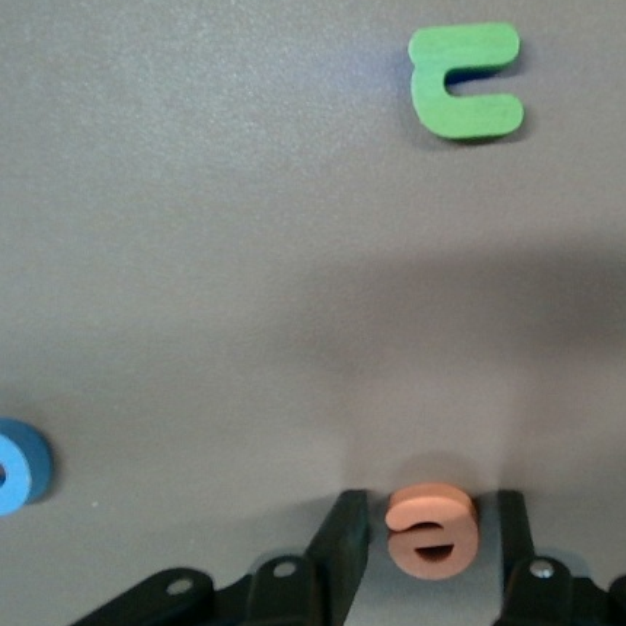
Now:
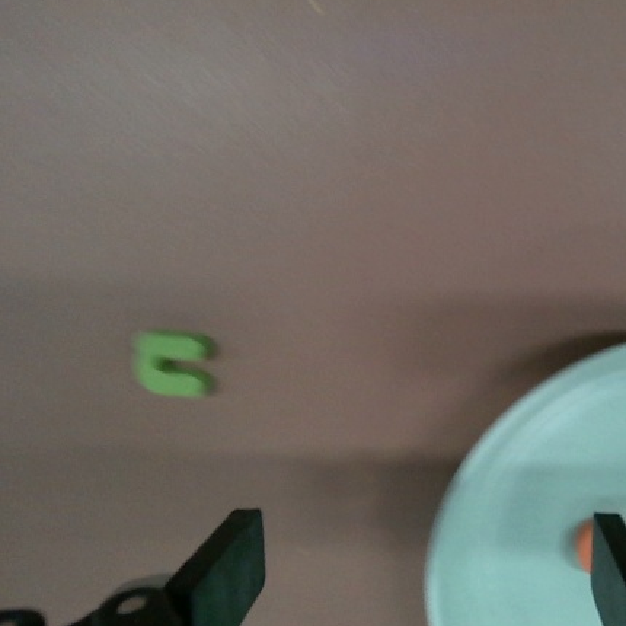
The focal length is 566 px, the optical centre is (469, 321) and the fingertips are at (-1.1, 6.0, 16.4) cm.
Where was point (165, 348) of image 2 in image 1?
[462, 47]
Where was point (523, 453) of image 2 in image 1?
out of view
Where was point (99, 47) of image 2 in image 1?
out of view
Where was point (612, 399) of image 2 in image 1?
out of view
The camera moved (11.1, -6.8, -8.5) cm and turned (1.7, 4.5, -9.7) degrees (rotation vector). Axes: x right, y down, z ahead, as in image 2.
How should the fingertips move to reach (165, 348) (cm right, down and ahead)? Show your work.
In image 1: (462, 47)
Lens distortion: small
Without the rotation = (462, 47) rotated by (-1.7, -4.5, 9.7) degrees = (462, 66)
Shift in x = 462 - 165 = 297 px
Pixels from centre = 462 - 469 = -7 px
Depth = (focal length · move right - pixels from centre · move ahead) / shift = (566 · 11.1 - (-7) · (-8.5)) / 297 = (6282.6 - 59.5) / 297 = 6223.1 / 297 = 21.0 cm
Right of the camera ≈ -11.5 cm
Down from the camera ≈ 1.0 cm
Offset = (right, down, depth) - fingertips = (-11.5, 1.0, 21.0) - (-1.1, 6.0, 16.4) = (-10.4, -5.0, 4.6) cm
If I closed now, would that point be between the fingertips? no
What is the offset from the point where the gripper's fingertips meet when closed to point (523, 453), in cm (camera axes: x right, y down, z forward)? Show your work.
In image 1: out of view, so can't triangulate
Estimated depth ≈ 22.4 cm
Right of the camera = (x - centre x) · depth / focal length = (523 - 469) · 22.4 / 566 = 2.1 cm
Down from the camera = (y - centre y) · depth / focal length = (453 - 321) · 22.4 / 566 = 5.2 cm
Offset = (right, down, depth) - fingertips = (2.1, 5.2, 22.4) - (-1.1, 6.0, 16.4) = (3.2, -0.8, 6.0) cm
If I closed now, would that point be between the fingertips? no
